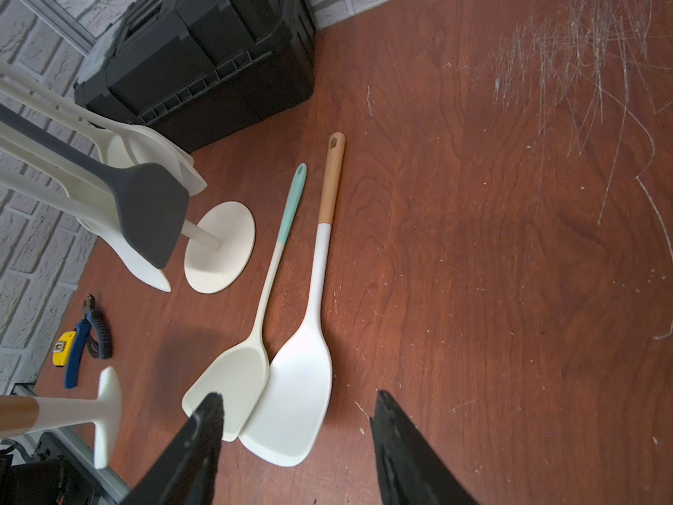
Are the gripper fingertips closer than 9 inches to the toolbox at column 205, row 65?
No
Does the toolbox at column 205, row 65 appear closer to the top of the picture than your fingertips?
Yes
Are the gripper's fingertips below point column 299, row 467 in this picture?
No
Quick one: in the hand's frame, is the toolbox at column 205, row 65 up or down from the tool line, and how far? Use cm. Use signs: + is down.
-12.3
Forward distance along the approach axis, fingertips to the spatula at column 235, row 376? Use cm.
15.6
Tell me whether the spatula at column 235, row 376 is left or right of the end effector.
left
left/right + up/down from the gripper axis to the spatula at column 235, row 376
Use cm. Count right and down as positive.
[-7.1, 16.7]
